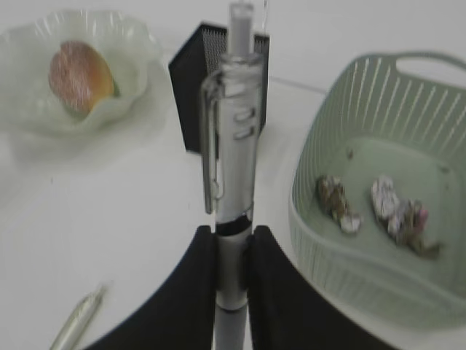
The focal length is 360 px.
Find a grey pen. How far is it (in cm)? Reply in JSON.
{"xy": [73, 328], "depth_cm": 27.9}
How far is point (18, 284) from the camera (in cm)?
31.2
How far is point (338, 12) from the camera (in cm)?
55.4
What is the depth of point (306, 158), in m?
0.285
